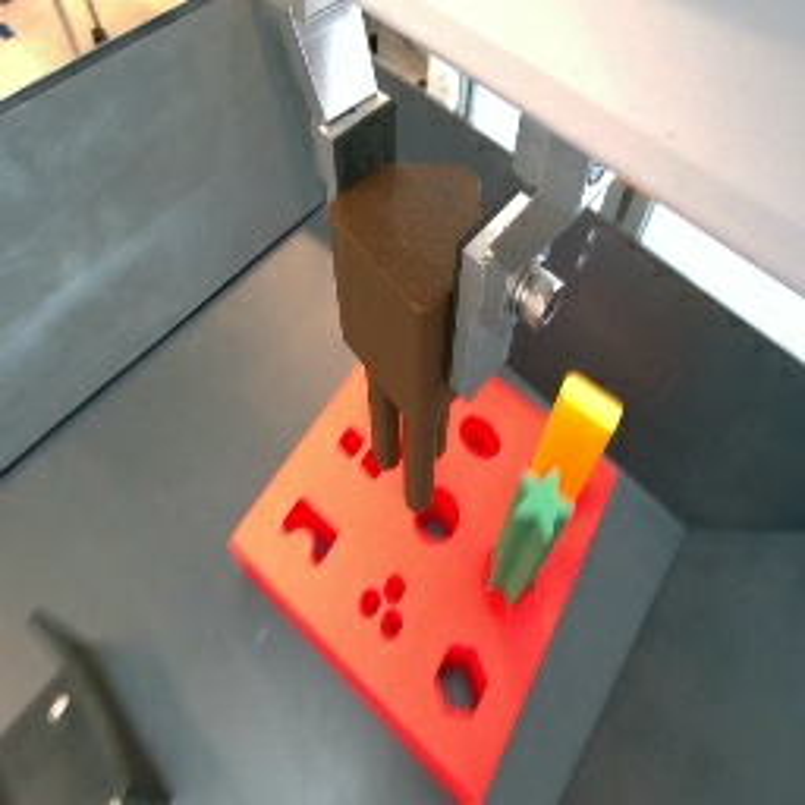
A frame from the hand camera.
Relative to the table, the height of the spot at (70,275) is 63 millimetres.
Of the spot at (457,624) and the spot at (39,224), the spot at (39,224) is higher.
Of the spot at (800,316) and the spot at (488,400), the spot at (800,316) is higher.
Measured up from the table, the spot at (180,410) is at 0 millimetres.
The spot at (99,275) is 54 millimetres above the table.
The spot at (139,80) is 128 millimetres above the table.
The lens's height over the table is 418 millimetres.
